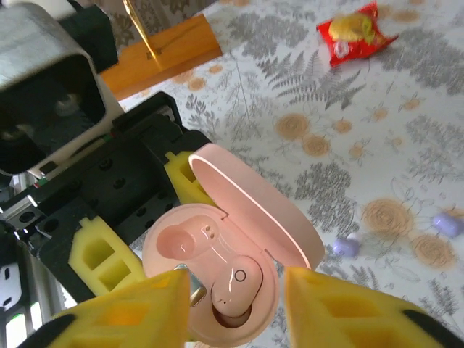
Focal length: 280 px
Prompt: To find the lilac earbud seen at (448, 225) in the image after spotting the pink earbud seen at (235, 288), should I look right or left? Return JSON.
Response: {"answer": "right"}

Prompt: Pulled directly away from the camera, would the pink earbud seen at (235, 288) lead the way ahead of the lilac earbud seen at (448, 225)? Return JSON.
Response: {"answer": "no"}

Prompt: Tallying items from right to left across the image, does the pink earbud seen at (235, 288) get tallied before the lilac earbud seen at (448, 225)? Return JSON.
Response: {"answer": "no"}

